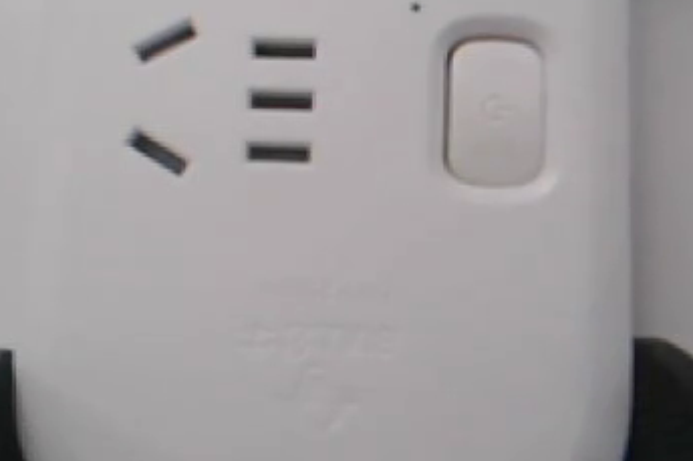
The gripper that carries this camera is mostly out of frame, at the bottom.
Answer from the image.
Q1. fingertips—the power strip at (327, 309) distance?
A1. 2.2 cm

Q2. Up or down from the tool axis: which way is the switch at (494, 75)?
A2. up

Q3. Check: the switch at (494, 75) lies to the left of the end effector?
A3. no

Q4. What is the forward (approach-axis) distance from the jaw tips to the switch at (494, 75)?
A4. 1.0 cm

